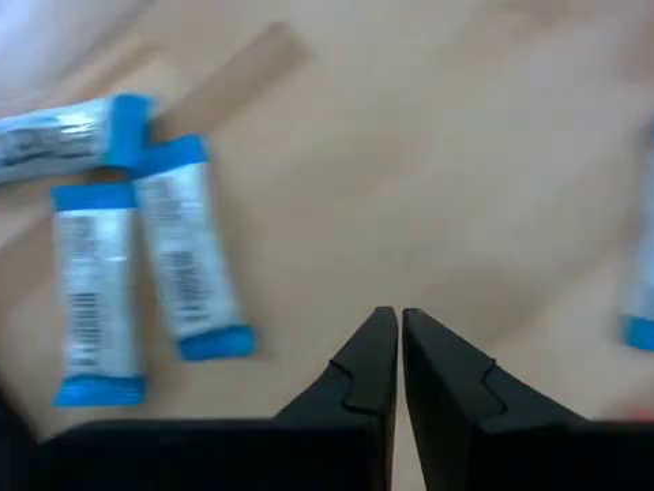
> What's the camera depth reading for pixel (333, 90)?
A: 0.304 m
B: 0.195 m
B: 0.195 m
> So is pixel (76, 27) further from the camera than 0.1 m, would you say?
A: No
B: Yes
B: Yes
> what is distance of pixel (596, 175) to the camera
A: 0.179 m
B: 0.099 m
A: 0.179 m
> Say the depth of pixel (63, 288).
A: 0.100 m
B: 0.210 m
B: 0.210 m
> Compute the depth of pixel (300, 351) in camera coordinates.
A: 0.115 m
B: 0.195 m
B: 0.195 m
> Estimate depth: pixel (547, 288).
A: 0.180 m
B: 0.090 m
C: 0.361 m
A: 0.180 m
